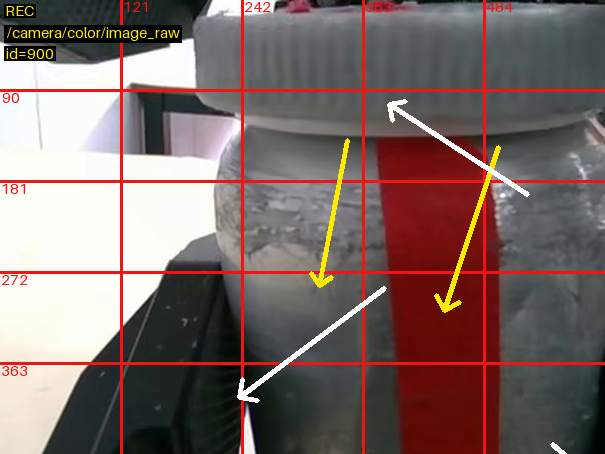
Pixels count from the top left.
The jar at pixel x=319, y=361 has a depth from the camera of 6.3 cm.
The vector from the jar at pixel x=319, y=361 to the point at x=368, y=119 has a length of 2.5 cm.
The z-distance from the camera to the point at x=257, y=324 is 6.8 cm.
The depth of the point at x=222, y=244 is 7.1 cm.
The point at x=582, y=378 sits 6.3 cm from the camera.
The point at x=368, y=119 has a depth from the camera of 5.7 cm.
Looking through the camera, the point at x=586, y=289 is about 6.0 cm away.
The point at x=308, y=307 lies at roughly 6.2 cm from the camera.
